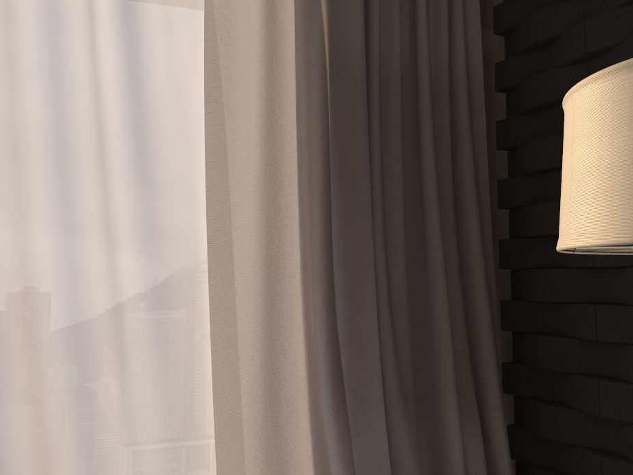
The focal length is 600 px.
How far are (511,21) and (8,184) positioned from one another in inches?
59.9

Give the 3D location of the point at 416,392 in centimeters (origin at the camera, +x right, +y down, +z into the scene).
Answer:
(31, 48, 184)

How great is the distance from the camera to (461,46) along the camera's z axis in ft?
6.60

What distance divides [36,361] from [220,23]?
91 cm

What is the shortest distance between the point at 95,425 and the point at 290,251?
1.93 ft

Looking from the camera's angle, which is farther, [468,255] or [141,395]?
[468,255]

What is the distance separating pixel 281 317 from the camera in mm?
1575

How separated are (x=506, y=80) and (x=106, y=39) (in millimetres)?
1198

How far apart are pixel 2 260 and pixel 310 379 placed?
0.78 m

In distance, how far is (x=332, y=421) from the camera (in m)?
1.55

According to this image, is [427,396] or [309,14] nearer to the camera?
[309,14]

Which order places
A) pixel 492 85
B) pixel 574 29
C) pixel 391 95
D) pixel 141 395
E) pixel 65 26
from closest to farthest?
pixel 65 26 < pixel 141 395 < pixel 574 29 < pixel 391 95 < pixel 492 85

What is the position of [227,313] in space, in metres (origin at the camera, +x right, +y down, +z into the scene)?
(-0.22, 0.19, 1.57)

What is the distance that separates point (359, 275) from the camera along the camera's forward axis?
5.60 ft

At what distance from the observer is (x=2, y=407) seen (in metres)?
1.32

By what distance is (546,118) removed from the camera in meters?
1.79

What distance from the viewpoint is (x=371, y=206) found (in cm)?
175

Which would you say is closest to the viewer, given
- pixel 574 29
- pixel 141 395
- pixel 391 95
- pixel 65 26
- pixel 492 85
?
pixel 65 26

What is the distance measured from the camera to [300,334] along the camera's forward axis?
1.58 metres

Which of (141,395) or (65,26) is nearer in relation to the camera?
(65,26)

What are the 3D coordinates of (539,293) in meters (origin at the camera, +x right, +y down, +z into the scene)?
(0.67, 0.17, 1.75)

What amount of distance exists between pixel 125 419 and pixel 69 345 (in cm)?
21

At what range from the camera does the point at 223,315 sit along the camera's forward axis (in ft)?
5.15
